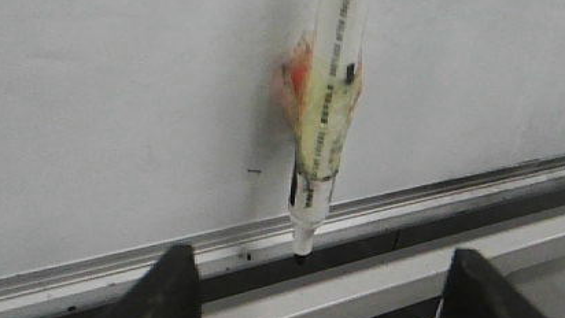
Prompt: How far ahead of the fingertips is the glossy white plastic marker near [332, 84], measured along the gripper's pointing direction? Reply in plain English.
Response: The approach depth from the fingertips to the glossy white plastic marker near [332, 84] is about 9.6 centimetres.

